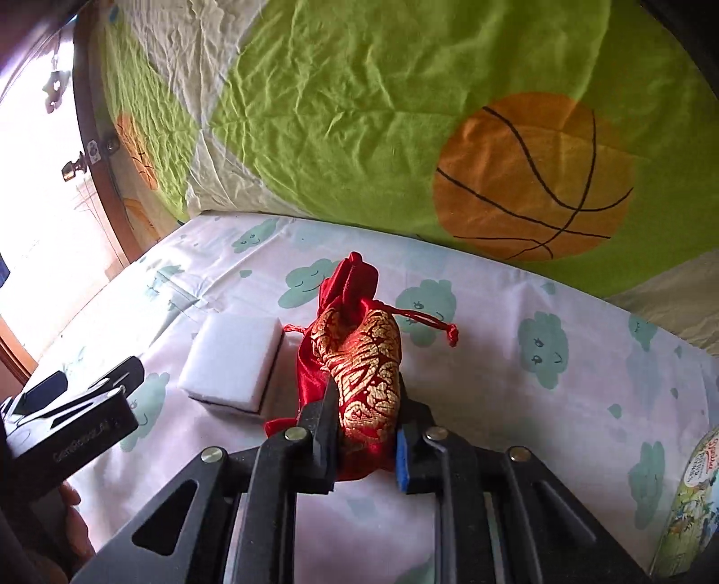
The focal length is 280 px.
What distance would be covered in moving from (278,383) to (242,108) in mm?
241

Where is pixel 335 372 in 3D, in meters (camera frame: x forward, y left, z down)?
(0.104, 0.010, 0.024)

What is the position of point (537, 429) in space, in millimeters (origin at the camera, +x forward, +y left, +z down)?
(124, -100, 69)

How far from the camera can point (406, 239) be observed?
25.1cm

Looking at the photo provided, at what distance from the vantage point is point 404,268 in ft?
0.756

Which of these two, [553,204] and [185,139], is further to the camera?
[185,139]

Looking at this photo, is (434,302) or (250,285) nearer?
(434,302)

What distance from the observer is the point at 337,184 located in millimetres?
221

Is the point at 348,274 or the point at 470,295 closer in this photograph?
the point at 348,274

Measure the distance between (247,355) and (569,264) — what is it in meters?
0.248

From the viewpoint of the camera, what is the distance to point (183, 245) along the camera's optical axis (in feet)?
1.018

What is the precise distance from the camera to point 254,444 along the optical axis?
13.1 cm

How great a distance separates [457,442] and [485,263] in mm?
187

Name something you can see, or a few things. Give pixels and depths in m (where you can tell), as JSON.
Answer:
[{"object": "red drawstring pouch", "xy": [360, 351], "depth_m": 0.106}, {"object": "cloud-print sheet", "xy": [517, 404], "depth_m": 0.137}, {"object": "white sponge block", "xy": [234, 355], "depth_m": 0.143}, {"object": "round printed tin", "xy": [692, 503]}]

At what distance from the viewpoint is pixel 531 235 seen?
17.8 cm

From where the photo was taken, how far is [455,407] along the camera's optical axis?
142 mm

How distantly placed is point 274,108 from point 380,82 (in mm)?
98

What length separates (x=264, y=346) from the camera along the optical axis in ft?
0.478
